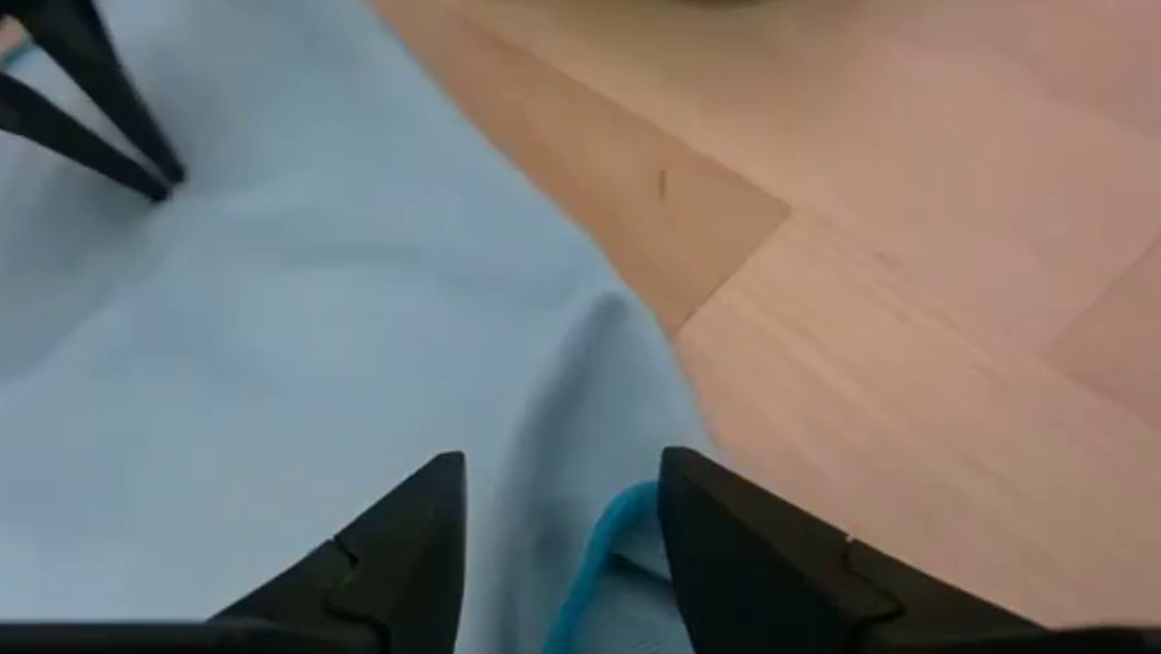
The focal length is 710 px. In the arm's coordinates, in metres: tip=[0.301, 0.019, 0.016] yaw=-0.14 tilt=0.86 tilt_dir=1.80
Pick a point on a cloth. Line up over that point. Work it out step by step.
Cloth: at (197, 362)
Going straight down, the gripper lands at: (611, 515)
Gap right in the image: about -0.112 m
Gap up in the image: about 0.050 m
Image right, in the arm's axes = (cos(yaw), sin(yaw)) = (cos(-0.14), sin(-0.14)) = (0.990, -0.140)
Image up, in the arm's axes = (-sin(yaw), cos(yaw)) = (0.140, 0.990)
Move = gap right * image right + gap up * image up = -0.112 * (0.990, -0.140) + 0.050 * (0.140, 0.990) = (-0.104, 0.065) m
New position = tip + move = (0.301, 0.019) + (-0.104, 0.065) = (0.197, 0.084) m
Distance to move = sqrt((-0.104)^2 + 0.065^2) = 0.123 m
Lined up before the move (within 0.02 m)? 0.123 >= 0.02, so no
